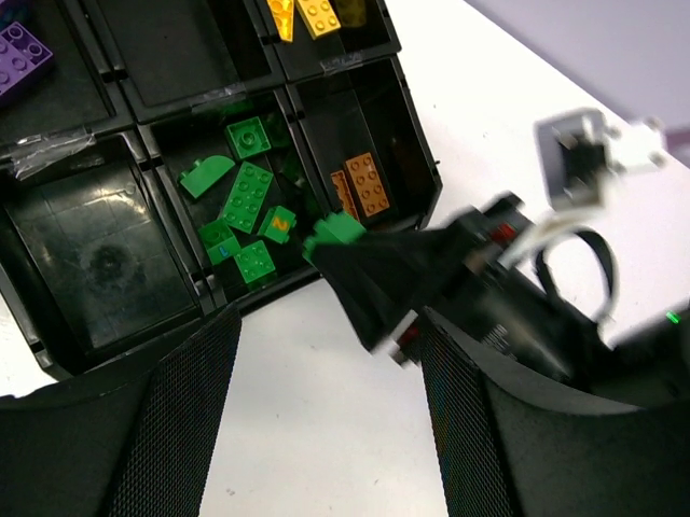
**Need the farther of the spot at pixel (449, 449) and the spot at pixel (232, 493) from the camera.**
spot at pixel (232, 493)

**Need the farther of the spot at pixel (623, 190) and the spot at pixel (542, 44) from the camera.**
spot at pixel (623, 190)

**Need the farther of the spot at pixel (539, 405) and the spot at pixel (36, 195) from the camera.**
spot at pixel (36, 195)

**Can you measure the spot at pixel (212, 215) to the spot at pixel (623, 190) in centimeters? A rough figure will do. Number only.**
62

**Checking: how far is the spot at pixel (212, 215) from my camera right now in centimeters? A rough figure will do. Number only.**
40

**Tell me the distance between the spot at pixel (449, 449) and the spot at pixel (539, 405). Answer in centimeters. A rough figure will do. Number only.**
5

